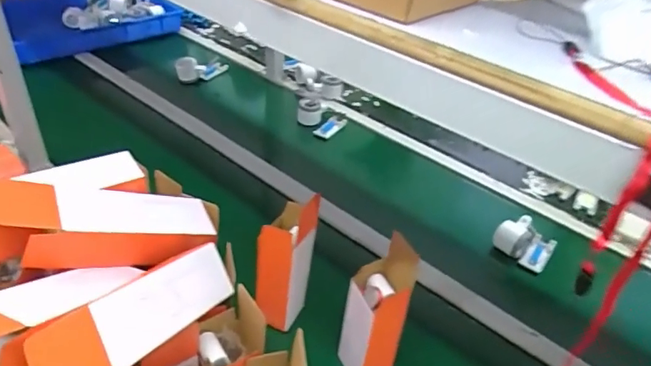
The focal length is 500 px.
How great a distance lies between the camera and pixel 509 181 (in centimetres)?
114.9

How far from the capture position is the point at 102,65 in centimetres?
150.5

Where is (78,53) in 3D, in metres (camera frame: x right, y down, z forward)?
(-0.738, -0.385, 1.507)

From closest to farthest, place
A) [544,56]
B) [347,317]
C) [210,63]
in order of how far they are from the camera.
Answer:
[544,56] < [347,317] < [210,63]

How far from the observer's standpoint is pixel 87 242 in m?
0.528

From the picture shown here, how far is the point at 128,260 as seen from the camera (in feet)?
1.856

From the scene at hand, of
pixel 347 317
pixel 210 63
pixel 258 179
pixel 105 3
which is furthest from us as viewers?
pixel 105 3

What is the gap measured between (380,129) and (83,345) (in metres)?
0.996

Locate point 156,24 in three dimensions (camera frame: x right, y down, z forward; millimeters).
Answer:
(-551, -516, 1645)

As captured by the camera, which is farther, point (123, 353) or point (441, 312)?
point (441, 312)

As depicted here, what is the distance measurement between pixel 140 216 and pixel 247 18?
295 mm

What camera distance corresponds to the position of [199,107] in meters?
1.566

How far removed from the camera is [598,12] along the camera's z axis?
1.137 feet

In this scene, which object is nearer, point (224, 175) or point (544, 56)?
point (544, 56)

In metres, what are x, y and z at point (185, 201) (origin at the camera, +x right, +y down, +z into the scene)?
(-0.177, 0.024, 0.635)

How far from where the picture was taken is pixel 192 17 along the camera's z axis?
163.1 cm

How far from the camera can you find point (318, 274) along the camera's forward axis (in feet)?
3.349

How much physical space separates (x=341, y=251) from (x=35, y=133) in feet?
2.225

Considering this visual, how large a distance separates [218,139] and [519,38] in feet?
3.093

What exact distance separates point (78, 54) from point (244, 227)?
80.4 cm

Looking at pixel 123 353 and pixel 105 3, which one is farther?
pixel 105 3

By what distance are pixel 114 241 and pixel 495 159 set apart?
0.886 m

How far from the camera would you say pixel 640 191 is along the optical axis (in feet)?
0.935
